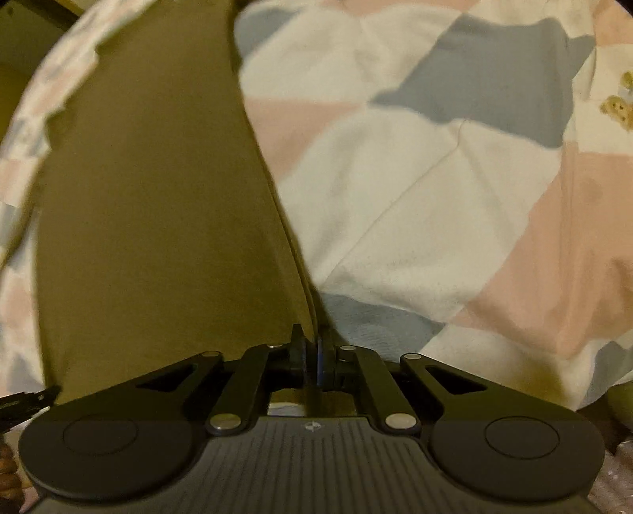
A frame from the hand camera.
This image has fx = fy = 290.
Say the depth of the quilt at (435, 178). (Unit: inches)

I'd estimate 6.4 inches.

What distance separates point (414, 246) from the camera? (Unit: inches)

6.2 inches or so.

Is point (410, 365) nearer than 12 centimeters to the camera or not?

yep

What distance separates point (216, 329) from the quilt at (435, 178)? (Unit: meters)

They're about 0.160 meters apart.

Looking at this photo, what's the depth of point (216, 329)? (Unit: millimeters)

Approximately 171 millimeters.

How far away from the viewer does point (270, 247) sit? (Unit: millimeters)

Around 168 millimeters.

